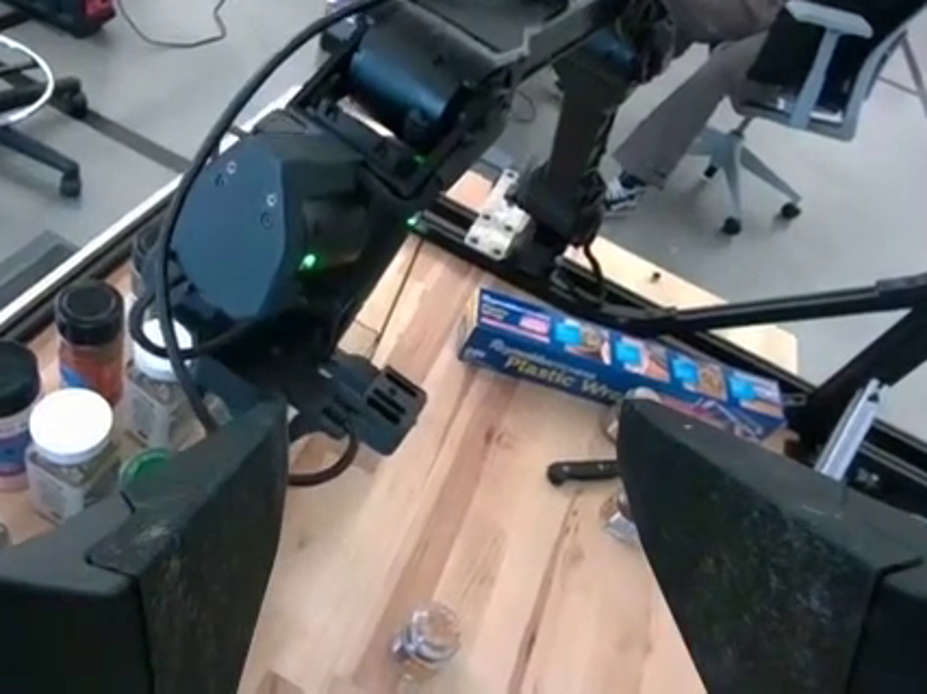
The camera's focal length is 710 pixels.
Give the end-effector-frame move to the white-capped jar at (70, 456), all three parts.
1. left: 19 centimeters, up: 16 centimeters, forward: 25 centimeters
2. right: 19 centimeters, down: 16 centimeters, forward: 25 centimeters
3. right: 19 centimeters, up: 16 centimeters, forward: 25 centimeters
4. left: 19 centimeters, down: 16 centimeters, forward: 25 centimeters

4. left: 19 centimeters, down: 16 centimeters, forward: 25 centimeters

